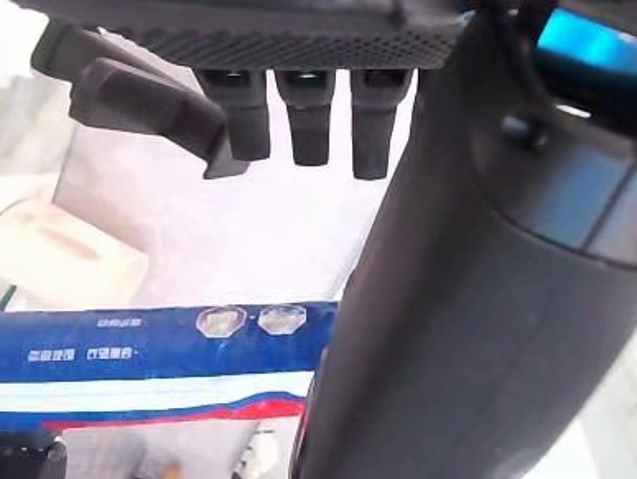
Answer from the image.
<question>What's the camera's distance to pixel (x=413, y=232)? Tell me briefly.</question>
<answer>Looking through the camera, pixel (x=413, y=232) is about 6.1 centimetres away.</answer>
<question>Now determine: pixel (x=265, y=41) or pixel (x=83, y=326), which is farther from the camera? Tell me briefly.</question>
<answer>Out of pixel (x=265, y=41) and pixel (x=83, y=326), the one further from the camera is pixel (x=83, y=326).</answer>
<question>which one is more distant pixel (x=53, y=325) or pixel (x=288, y=68)
Tell me briefly.</question>
<answer>Seen from the camera, of pixel (x=53, y=325) and pixel (x=288, y=68) the further one is pixel (x=53, y=325).</answer>
<question>Of pixel (x=302, y=358) and pixel (x=303, y=422), which has the smaller depth? Tell me briefly.</question>
<answer>Checking pixel (x=302, y=358) against pixel (x=303, y=422), the one with less depth is pixel (x=303, y=422).</answer>
<question>Please determine how far apart pixel (x=83, y=326) and pixel (x=265, y=41) are. Tell me briefly.</question>
<answer>The vector from pixel (x=83, y=326) to pixel (x=265, y=41) has a length of 11.1 centimetres.</answer>
<question>Please give distance of pixel (x=53, y=325) from pixel (x=413, y=232). Tell me briefly.</question>
<answer>The distance separating pixel (x=53, y=325) and pixel (x=413, y=232) is roughly 13.0 centimetres.</answer>
